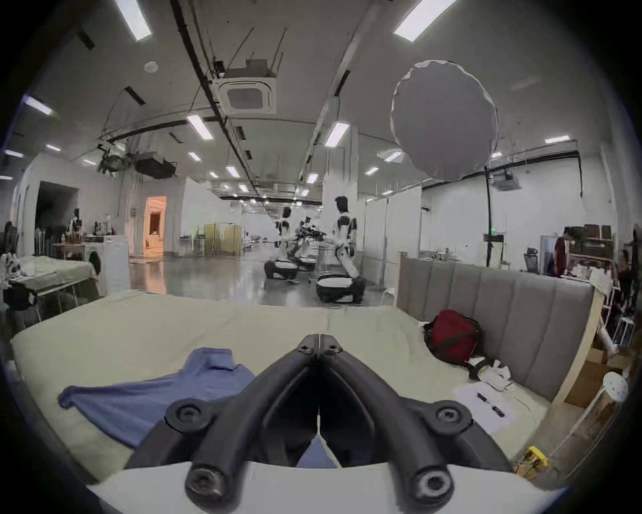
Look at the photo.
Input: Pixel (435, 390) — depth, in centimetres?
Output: 40.2
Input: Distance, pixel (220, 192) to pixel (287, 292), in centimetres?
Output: 646.0
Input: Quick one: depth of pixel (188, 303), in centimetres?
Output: 94.5
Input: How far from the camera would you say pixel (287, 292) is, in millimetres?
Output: 3116
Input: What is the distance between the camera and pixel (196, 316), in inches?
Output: 31.6
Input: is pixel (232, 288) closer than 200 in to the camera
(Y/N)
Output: Y
